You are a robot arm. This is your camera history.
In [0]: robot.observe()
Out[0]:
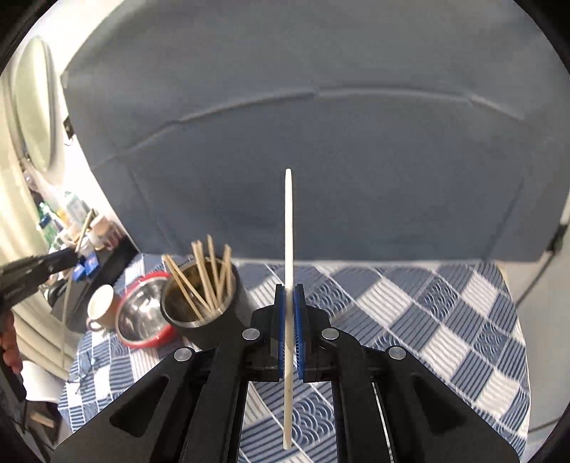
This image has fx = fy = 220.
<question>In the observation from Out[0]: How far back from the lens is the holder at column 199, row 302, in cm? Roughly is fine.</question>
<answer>Somewhere near 28 cm.</answer>
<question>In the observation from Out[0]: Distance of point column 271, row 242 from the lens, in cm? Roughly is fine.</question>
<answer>Estimated at 43 cm.</answer>
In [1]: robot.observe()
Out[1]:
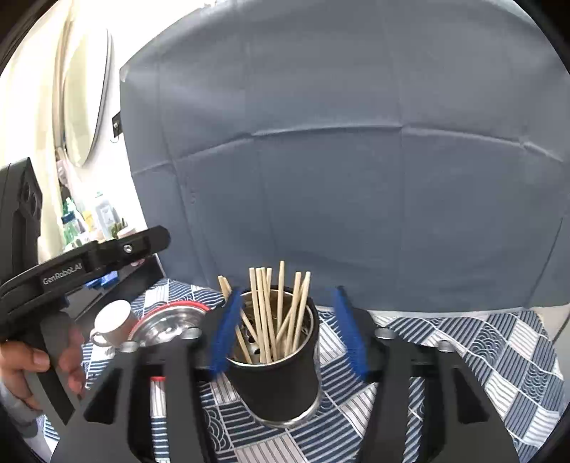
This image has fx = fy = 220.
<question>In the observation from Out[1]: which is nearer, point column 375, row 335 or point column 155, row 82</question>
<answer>Point column 375, row 335 is closer to the camera.</answer>
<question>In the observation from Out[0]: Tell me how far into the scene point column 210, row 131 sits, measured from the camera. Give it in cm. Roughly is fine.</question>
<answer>29 cm.</answer>
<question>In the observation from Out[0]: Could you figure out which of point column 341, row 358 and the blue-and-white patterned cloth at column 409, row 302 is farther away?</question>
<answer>It would be the blue-and-white patterned cloth at column 409, row 302.</answer>
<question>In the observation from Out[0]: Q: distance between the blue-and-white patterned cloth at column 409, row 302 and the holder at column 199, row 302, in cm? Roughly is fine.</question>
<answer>I get 34 cm.</answer>
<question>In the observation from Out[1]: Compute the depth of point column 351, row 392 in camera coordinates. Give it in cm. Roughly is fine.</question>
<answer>I'd estimate 24 cm.</answer>
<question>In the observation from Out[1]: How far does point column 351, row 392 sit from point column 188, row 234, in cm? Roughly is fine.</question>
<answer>It's about 43 cm.</answer>
